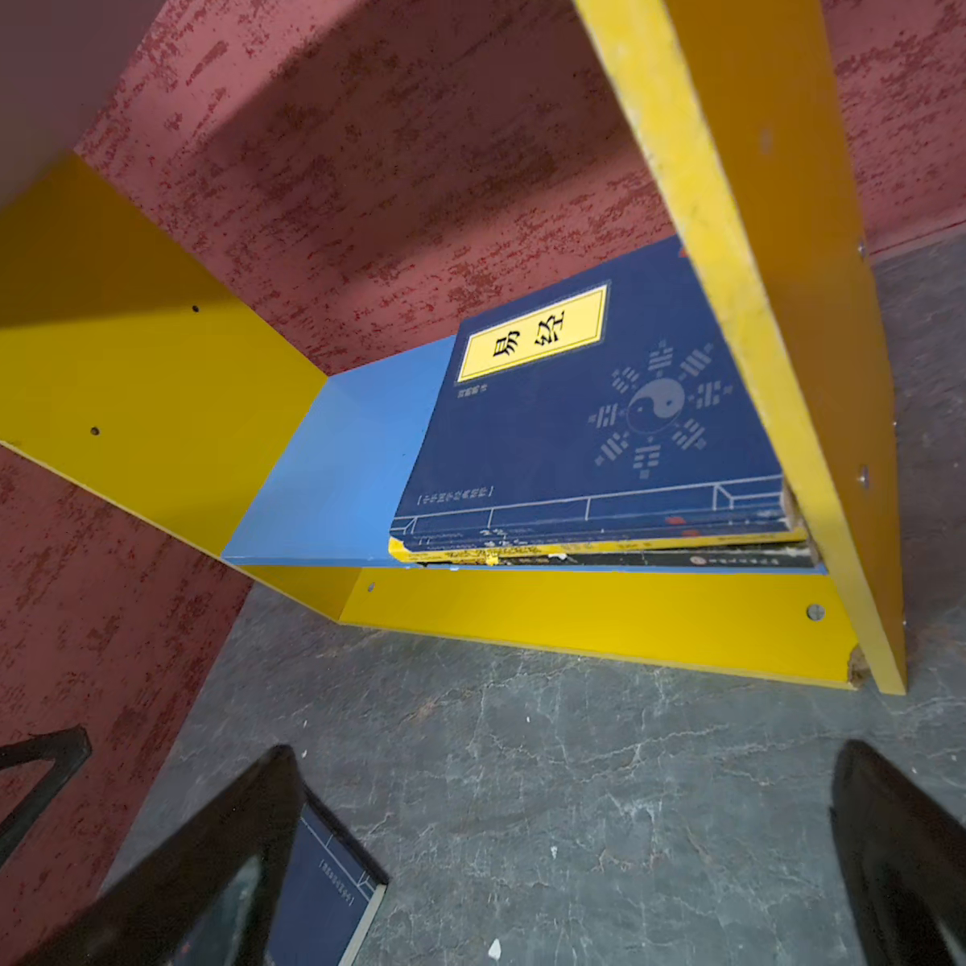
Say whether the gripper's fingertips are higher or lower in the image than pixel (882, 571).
lower
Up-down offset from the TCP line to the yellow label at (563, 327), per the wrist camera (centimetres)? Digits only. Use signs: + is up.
2.6
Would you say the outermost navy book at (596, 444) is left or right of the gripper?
right
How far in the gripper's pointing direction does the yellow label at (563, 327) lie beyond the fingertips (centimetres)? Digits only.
20.4
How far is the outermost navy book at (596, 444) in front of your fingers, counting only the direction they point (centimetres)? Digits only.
13.8
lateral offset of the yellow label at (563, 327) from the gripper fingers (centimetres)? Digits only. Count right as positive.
0.6
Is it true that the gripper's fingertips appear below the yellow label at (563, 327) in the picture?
yes
